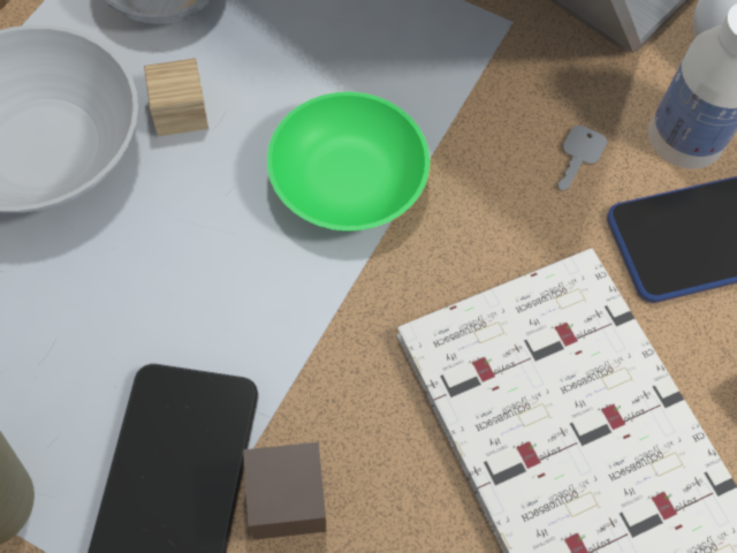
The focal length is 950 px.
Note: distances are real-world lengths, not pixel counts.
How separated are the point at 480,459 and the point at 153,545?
0.180 m

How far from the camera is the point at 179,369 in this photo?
540mm

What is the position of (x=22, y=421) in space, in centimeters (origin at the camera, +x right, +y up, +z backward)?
(-19.4, -8.1, -53.2)

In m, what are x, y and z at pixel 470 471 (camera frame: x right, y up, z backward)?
(0.055, -0.106, -0.516)

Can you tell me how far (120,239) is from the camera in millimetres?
583

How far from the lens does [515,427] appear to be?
52.7 centimetres

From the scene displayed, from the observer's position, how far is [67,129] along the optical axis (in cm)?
61.1

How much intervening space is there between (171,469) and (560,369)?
0.737 feet

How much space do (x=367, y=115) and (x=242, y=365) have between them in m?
0.182

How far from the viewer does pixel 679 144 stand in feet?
1.972

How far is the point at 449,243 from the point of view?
590mm

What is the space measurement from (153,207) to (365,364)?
0.548 ft

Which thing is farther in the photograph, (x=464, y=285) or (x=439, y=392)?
(x=464, y=285)

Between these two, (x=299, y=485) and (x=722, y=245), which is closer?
(x=299, y=485)

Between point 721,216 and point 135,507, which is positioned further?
point 721,216

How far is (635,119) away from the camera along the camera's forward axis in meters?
0.635

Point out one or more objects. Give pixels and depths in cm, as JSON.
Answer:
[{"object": "block", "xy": [285, 491], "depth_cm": 48.2}, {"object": "key", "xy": [580, 152], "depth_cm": 61.7}, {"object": "bowl", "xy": [348, 160], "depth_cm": 60.8}]

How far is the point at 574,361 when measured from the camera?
54.5 centimetres
